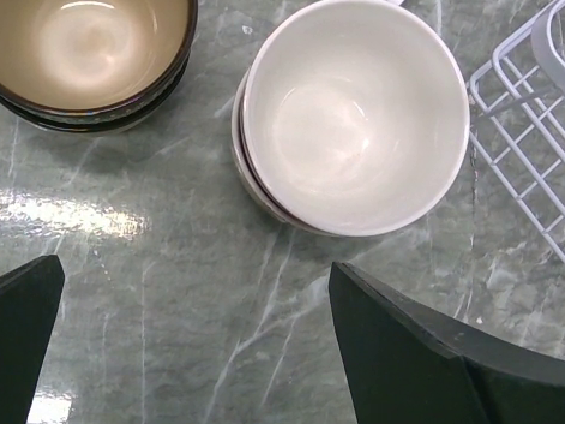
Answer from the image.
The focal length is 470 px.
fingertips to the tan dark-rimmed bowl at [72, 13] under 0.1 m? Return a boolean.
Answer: false
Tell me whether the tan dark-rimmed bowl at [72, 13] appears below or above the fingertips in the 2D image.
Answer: The tan dark-rimmed bowl at [72, 13] appears above the fingertips in the 2D image.
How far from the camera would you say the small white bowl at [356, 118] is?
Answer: The camera is separated from the small white bowl at [356, 118] by 0.279 m.
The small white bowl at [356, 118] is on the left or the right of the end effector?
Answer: For alignment with the small white bowl at [356, 118], the direction of travel is right.
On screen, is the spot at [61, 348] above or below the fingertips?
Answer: In the photo, the spot at [61, 348] is below the fingertips.
